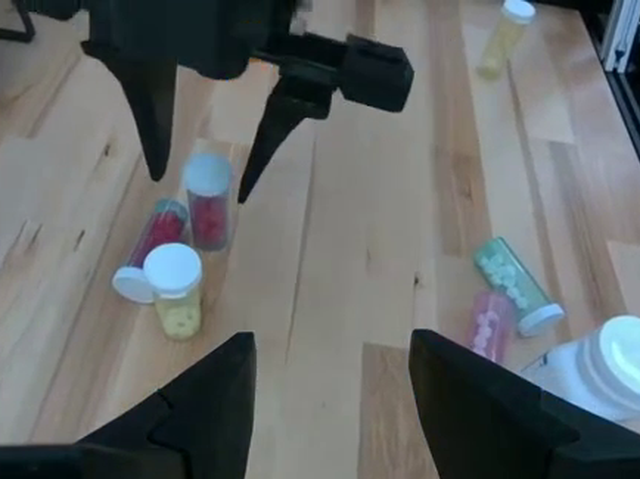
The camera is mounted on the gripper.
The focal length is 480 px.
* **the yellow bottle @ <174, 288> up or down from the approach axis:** down
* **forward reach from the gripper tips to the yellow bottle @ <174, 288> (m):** 0.106
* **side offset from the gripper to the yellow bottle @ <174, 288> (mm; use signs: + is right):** -63
